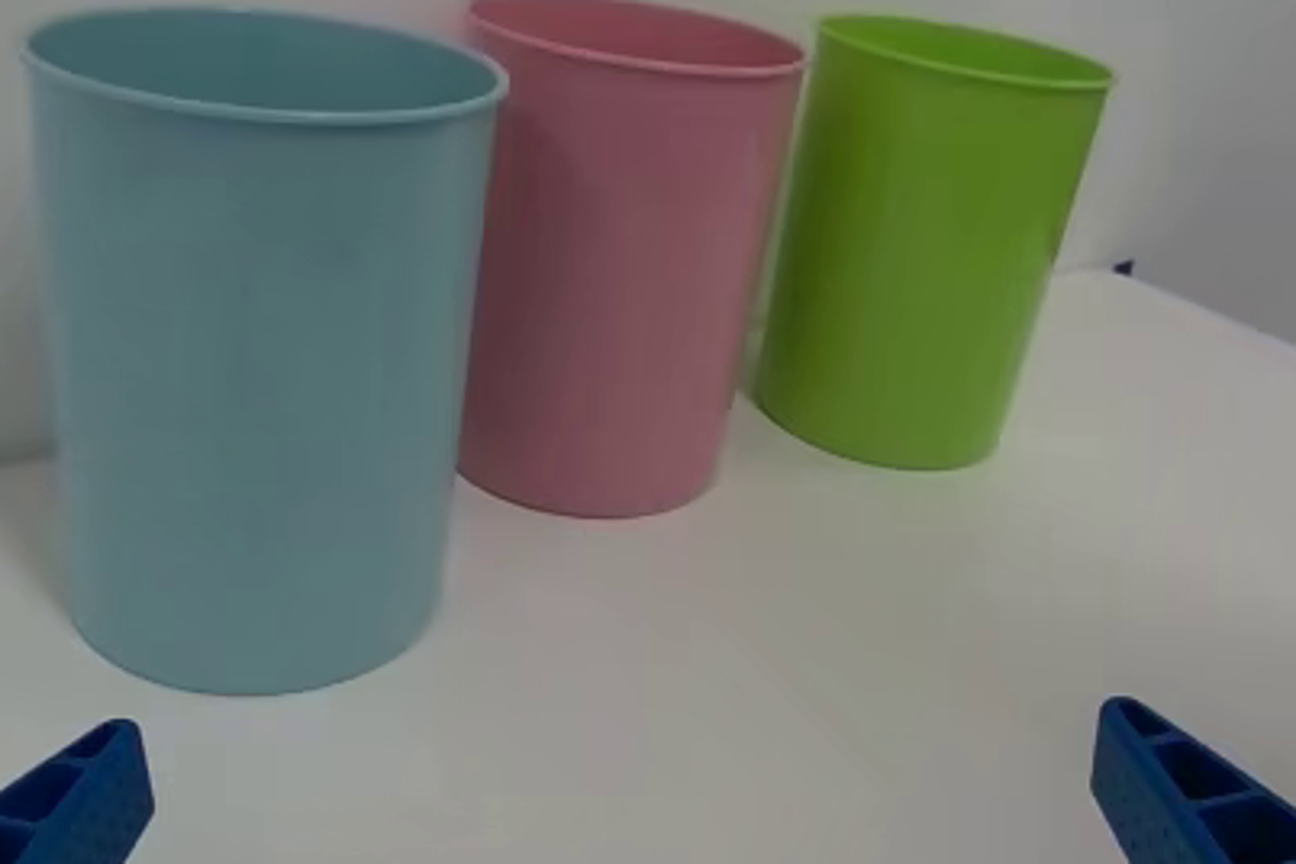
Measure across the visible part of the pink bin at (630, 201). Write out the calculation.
True span ≈ 26.4 cm
Opposite edges: (625, 515), (637, 6)
Span in the image = √((637 - 625)² + (515 - 6)²) = 509 px
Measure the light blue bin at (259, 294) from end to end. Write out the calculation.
True span ≈ 26.5 cm
Opposite edges: (265, 14), (265, 691)
Span in the image = 691 - 14 = 677 px
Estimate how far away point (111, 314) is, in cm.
40.3
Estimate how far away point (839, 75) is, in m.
0.65
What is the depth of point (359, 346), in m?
0.42
